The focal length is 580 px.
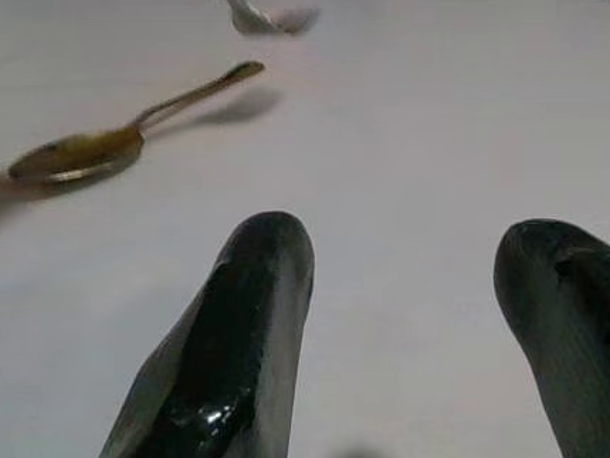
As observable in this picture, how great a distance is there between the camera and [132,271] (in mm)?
201

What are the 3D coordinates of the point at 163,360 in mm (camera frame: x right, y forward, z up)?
(-16, 68, -15)

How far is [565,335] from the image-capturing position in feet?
0.247

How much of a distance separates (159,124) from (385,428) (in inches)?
8.19

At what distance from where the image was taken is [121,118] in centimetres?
30.1

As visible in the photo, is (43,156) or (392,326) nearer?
(392,326)

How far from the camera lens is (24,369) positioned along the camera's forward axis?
0.545 feet

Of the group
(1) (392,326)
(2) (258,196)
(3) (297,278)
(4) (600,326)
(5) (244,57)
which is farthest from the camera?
(5) (244,57)

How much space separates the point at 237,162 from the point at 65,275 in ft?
0.312

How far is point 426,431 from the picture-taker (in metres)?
0.144

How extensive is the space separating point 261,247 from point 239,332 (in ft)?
0.069

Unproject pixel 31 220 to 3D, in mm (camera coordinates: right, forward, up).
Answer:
(-101, 225, 3)

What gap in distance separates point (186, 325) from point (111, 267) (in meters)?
0.141

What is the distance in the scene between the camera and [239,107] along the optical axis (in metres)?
0.317

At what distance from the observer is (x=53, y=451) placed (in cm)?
14.4

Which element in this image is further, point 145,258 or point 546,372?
point 145,258

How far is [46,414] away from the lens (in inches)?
6.04

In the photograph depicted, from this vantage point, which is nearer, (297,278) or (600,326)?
(600,326)

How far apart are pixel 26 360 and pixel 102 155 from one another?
116 millimetres

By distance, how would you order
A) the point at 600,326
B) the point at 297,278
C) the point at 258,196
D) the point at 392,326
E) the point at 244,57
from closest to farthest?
the point at 600,326, the point at 297,278, the point at 392,326, the point at 258,196, the point at 244,57

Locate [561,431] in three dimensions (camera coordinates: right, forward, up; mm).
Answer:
(37, 81, -29)

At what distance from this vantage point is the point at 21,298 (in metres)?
0.190
